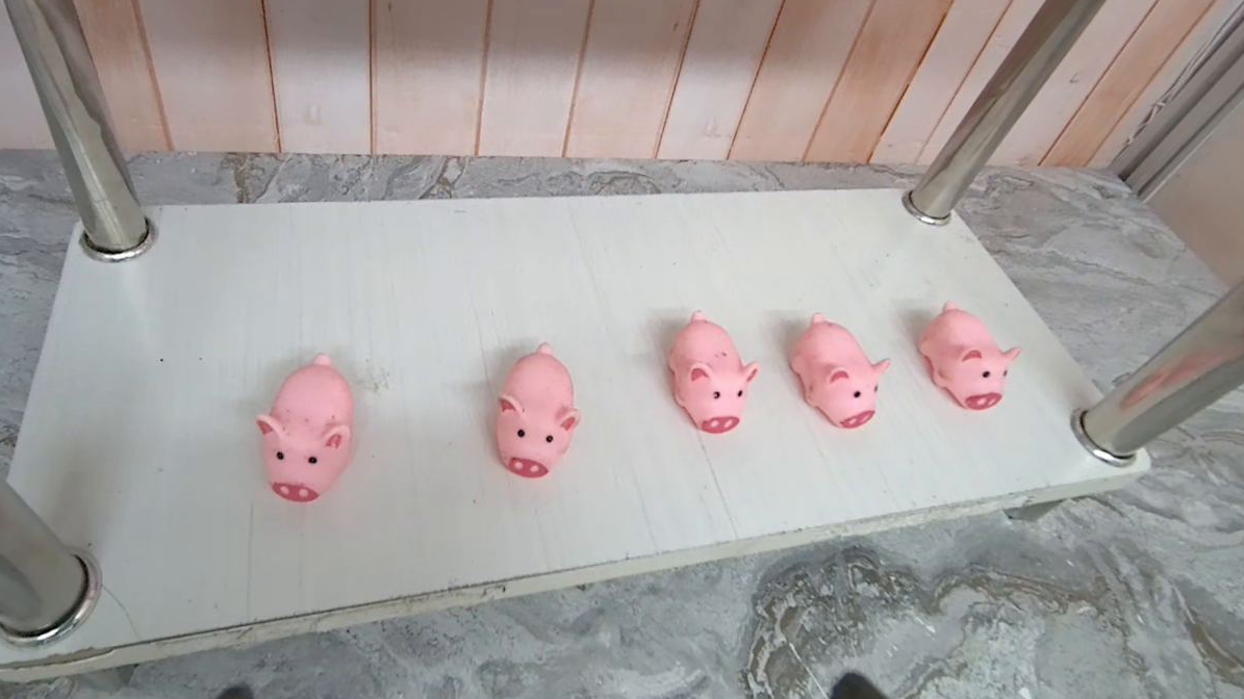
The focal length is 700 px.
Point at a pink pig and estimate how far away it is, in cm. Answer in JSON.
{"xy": [309, 422], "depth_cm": 25.1}
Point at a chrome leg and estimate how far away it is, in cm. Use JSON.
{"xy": [101, 192], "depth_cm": 29.5}
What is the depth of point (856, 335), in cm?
35.8
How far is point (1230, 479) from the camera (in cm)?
42.4
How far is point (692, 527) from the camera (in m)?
0.28
